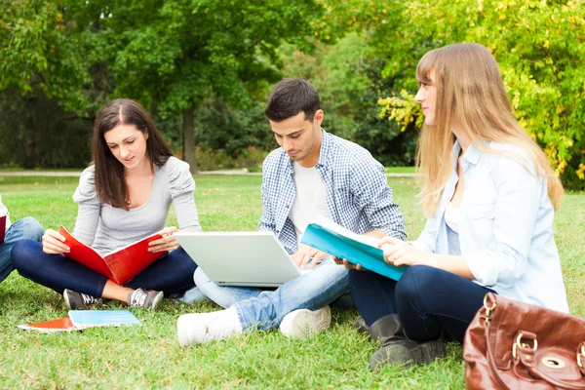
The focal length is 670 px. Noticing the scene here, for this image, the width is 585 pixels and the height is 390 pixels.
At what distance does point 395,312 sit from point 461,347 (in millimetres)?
317

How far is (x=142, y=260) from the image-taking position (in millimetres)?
3721

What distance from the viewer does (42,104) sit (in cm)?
2623

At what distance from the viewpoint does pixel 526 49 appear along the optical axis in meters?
12.4

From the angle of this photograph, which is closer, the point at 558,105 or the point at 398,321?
the point at 398,321

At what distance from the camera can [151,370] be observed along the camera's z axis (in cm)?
262

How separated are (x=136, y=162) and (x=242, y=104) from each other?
55.1 ft

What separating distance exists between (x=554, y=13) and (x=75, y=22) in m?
15.5

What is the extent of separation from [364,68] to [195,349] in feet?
78.1

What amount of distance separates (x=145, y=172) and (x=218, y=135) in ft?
78.7

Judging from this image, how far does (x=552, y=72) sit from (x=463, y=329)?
11.5 metres

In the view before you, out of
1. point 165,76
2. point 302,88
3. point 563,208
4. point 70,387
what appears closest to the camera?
point 70,387

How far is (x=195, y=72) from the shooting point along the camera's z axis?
2036cm

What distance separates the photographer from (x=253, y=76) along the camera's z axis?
2206cm

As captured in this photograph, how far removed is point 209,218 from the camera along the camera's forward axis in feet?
26.9

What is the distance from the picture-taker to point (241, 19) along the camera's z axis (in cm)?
2023

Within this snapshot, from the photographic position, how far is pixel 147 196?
396cm

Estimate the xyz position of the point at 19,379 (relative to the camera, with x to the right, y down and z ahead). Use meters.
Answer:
(-1.02, 0.69, 2.52)

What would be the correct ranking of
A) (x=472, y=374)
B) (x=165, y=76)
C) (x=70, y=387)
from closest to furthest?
(x=472, y=374) → (x=70, y=387) → (x=165, y=76)

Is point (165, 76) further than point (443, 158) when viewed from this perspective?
Yes

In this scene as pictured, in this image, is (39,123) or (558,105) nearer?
(558,105)

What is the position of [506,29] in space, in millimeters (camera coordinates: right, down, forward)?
(3889, -3003, 12250)

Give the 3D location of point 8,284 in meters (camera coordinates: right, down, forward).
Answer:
(-1.87, 0.59, 4.44)
